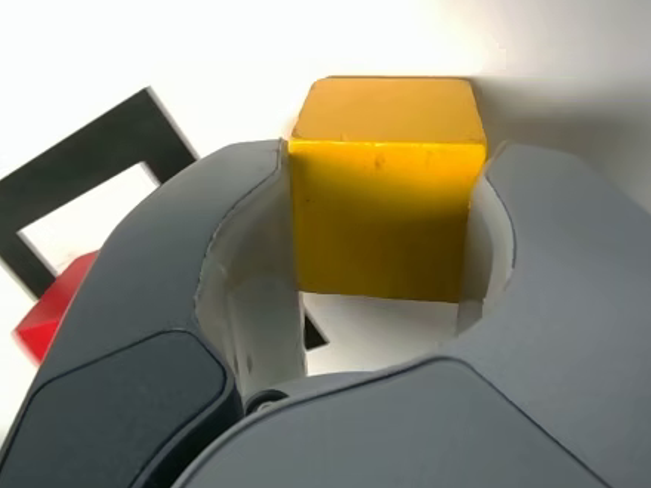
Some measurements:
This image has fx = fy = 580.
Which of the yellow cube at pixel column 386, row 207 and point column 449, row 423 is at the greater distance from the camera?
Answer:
the yellow cube at pixel column 386, row 207
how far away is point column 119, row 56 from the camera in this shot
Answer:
16.1 cm
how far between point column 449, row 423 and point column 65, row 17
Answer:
15.4 cm
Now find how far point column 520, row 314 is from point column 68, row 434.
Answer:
5.4 cm
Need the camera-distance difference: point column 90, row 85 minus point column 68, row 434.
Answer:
10.2 cm
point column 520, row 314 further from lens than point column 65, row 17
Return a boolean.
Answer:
false
